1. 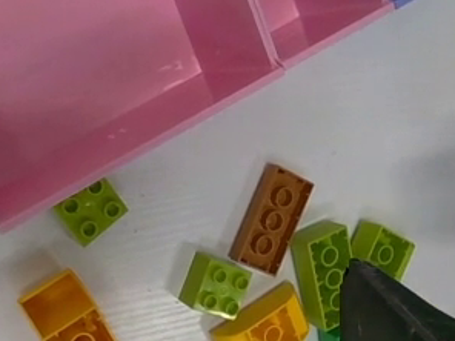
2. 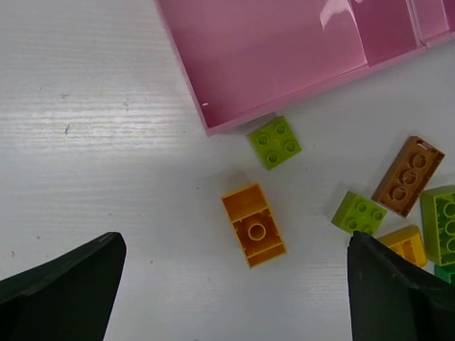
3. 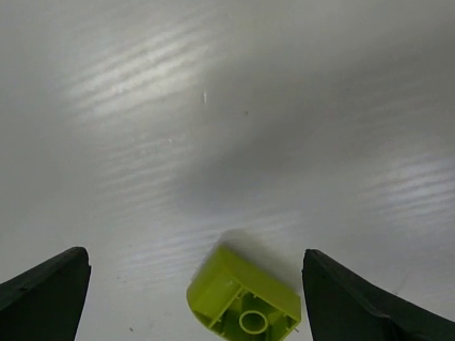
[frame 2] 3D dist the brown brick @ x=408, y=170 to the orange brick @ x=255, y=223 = 142 millimetres
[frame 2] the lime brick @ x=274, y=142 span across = 31 millimetres
